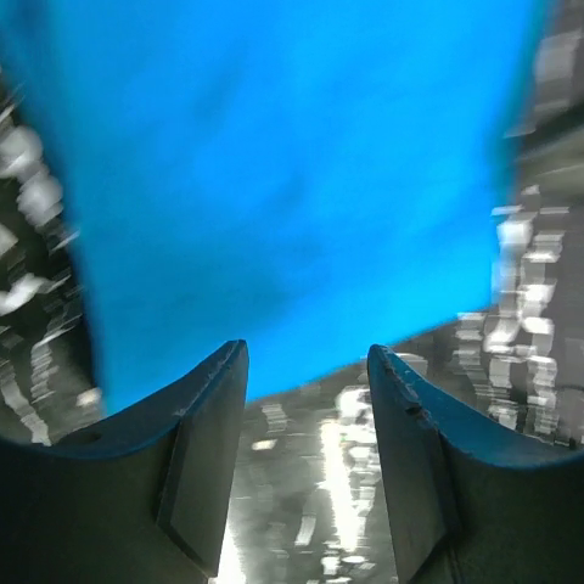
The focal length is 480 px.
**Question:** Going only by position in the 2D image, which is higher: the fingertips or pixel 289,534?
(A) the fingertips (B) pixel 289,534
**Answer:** A

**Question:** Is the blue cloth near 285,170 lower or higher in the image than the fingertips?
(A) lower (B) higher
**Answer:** B

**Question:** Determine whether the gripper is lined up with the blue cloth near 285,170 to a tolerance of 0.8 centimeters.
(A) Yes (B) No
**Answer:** B

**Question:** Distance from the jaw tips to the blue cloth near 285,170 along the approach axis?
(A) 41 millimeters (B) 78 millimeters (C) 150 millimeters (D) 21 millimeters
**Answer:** B

